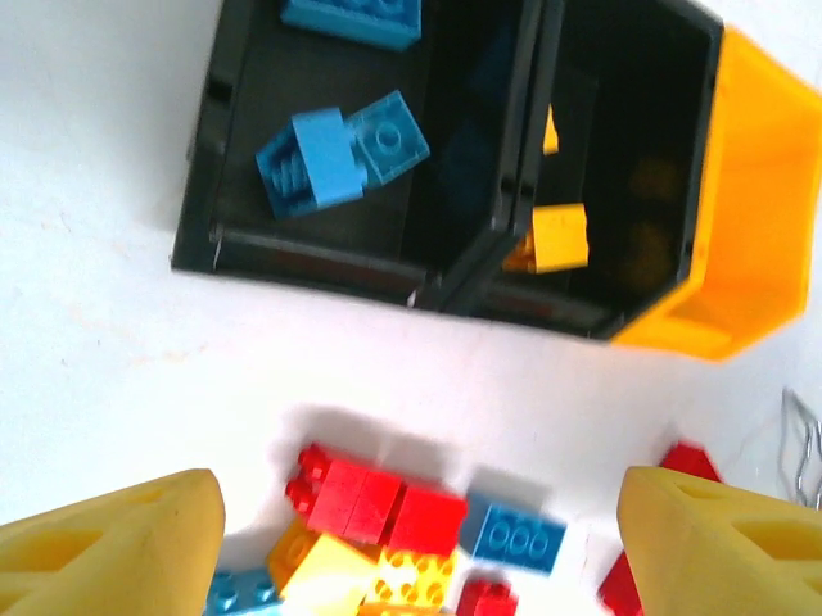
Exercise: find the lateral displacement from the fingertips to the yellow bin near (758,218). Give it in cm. Approximately 23.6 cm right.
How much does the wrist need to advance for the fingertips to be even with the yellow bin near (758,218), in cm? About 27.1 cm.
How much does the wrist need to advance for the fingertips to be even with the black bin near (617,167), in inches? Around 9.6 in to go.
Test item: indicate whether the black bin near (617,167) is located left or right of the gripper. Right!
